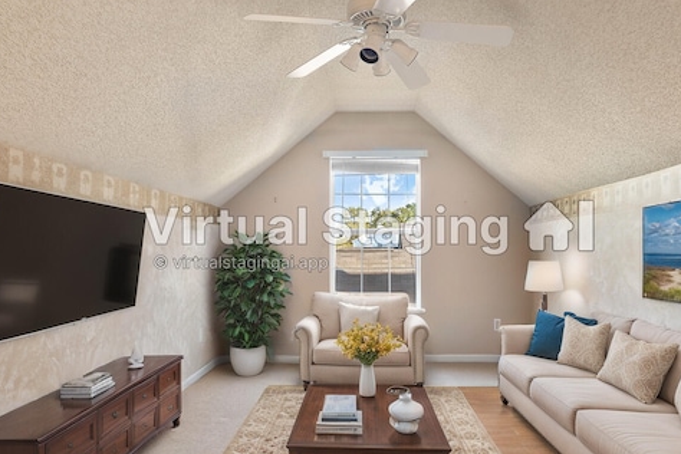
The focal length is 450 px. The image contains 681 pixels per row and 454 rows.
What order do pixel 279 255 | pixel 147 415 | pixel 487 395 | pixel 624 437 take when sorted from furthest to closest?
pixel 279 255
pixel 487 395
pixel 147 415
pixel 624 437

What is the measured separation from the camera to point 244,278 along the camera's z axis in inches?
203

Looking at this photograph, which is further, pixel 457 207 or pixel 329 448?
pixel 457 207

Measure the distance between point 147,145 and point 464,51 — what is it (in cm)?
246

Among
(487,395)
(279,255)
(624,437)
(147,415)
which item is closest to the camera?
(624,437)

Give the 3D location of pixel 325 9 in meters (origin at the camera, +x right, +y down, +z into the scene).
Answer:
(-0.09, -1.49, 3.13)

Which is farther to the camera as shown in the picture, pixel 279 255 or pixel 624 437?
pixel 279 255

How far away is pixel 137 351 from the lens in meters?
3.38

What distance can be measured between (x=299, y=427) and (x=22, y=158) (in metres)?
2.17

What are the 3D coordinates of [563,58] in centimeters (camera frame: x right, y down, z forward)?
(139, -104, 273)

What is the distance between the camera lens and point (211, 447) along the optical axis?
3260 millimetres

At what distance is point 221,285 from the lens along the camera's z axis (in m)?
5.20

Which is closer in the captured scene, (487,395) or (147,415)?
(147,415)

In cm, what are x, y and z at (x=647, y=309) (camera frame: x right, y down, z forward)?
(237, 64, 332)

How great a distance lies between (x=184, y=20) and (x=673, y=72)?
262 centimetres

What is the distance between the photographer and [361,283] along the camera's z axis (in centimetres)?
573

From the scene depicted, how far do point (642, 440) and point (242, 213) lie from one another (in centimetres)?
467

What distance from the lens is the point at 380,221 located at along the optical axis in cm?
568

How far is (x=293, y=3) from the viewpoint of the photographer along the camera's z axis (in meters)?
2.96

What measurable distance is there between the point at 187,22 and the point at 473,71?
215 cm

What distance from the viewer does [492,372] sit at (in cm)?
501

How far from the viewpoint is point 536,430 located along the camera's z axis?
133 inches

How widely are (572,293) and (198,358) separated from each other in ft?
13.2
